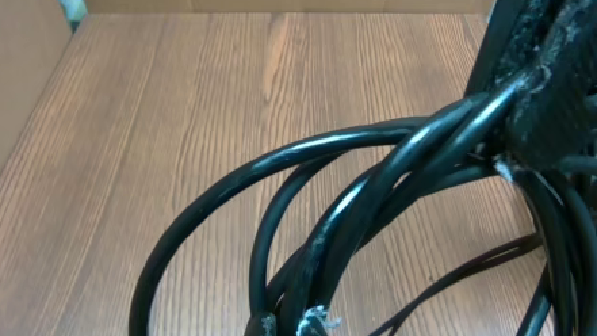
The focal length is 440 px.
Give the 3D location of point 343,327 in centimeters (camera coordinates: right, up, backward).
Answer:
(5.0, -18.0, -49.3)

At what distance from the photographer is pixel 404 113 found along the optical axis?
71.1 centimetres

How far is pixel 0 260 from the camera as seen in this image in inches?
21.44

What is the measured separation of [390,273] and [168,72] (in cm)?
51.1

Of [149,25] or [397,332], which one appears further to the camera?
[149,25]

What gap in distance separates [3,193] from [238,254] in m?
0.353

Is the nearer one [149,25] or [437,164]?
[437,164]

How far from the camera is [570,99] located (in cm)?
8.1

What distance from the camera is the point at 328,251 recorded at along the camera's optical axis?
0.096 meters

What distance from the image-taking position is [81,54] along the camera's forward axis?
2.644 ft

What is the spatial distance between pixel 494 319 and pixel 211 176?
15.94 inches

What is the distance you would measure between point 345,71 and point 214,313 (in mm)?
468

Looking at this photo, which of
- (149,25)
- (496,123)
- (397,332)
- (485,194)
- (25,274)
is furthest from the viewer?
(149,25)

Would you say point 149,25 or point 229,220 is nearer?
point 229,220

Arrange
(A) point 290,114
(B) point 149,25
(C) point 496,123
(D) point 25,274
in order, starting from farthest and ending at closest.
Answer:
1. (B) point 149,25
2. (A) point 290,114
3. (D) point 25,274
4. (C) point 496,123

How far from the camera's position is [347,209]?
0.313 ft

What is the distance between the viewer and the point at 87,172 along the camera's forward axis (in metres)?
0.634

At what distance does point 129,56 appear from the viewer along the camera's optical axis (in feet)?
2.634

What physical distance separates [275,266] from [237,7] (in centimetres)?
56.8

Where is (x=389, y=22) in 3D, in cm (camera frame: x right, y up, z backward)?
(17.7, 28.4, -86.9)

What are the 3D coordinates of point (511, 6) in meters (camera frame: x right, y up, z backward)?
(0.039, 0.030, -0.082)

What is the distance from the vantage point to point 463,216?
0.587 metres
